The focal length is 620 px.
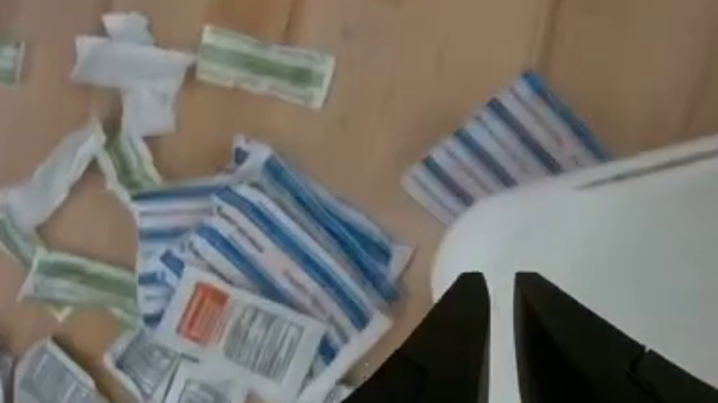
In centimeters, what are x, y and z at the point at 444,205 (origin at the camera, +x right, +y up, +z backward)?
(3.3, -0.1, -23.4)

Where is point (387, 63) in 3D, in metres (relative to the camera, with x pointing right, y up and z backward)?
(0.012, 0.054, -0.244)

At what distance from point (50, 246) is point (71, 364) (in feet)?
0.165

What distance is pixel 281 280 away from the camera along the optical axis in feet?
0.794

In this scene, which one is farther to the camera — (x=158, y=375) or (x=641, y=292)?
(x=158, y=375)

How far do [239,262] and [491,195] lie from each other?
0.100 meters

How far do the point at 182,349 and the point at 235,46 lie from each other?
4.81 inches

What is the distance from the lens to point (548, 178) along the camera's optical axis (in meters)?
0.214

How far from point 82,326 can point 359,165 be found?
136 millimetres

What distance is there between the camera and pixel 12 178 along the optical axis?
0.291 m

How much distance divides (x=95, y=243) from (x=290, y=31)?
0.396ft

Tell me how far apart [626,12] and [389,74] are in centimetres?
9.3

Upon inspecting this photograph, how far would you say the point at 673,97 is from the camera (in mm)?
211

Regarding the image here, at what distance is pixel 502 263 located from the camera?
0.208 meters

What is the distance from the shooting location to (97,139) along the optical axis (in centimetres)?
27.6

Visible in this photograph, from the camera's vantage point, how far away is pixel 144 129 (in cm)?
26.9

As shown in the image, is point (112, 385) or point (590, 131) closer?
point (590, 131)

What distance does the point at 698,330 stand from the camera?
194 millimetres

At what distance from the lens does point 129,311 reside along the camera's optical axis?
268 mm

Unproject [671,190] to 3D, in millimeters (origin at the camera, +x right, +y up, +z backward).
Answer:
(106, 4, -197)
